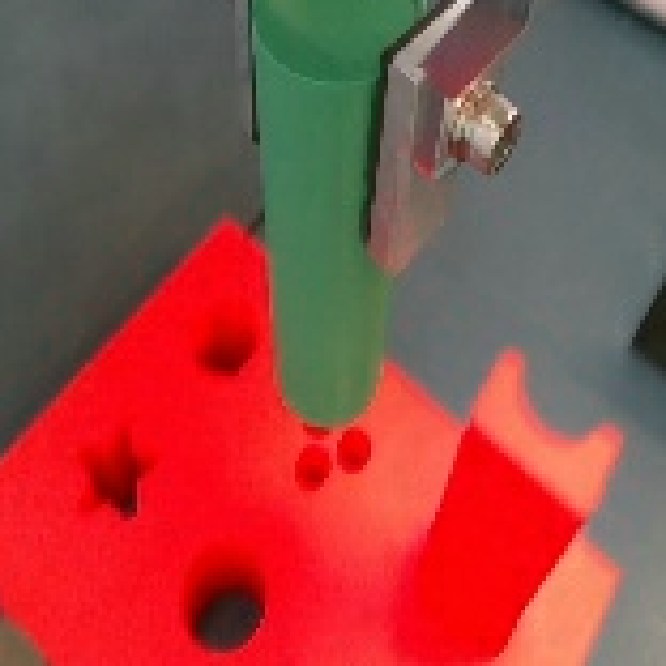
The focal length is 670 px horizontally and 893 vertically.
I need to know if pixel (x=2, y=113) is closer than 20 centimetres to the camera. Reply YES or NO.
NO
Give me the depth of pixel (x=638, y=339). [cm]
39.4
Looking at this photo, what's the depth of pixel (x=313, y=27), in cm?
12.1
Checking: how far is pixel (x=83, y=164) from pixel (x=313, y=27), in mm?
266
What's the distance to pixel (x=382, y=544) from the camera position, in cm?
28.8
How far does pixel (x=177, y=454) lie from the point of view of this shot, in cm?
30.1
